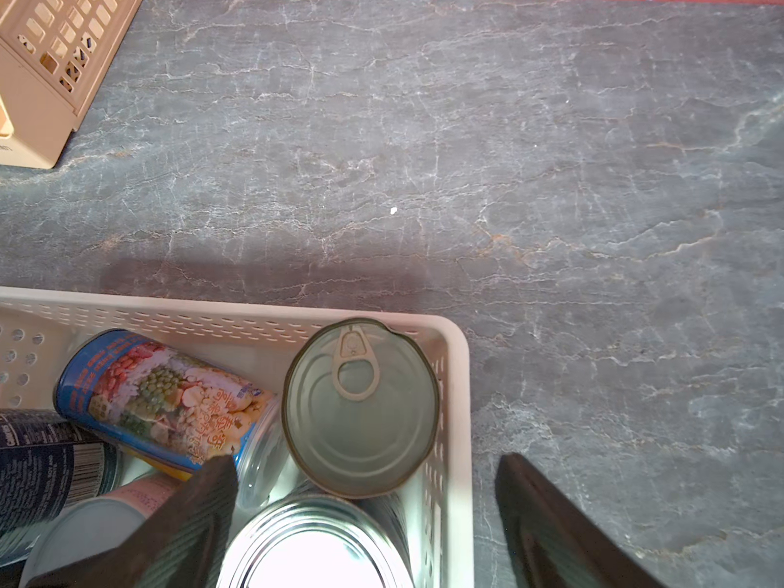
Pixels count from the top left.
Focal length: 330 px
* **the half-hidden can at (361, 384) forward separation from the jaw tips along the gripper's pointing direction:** 57 mm
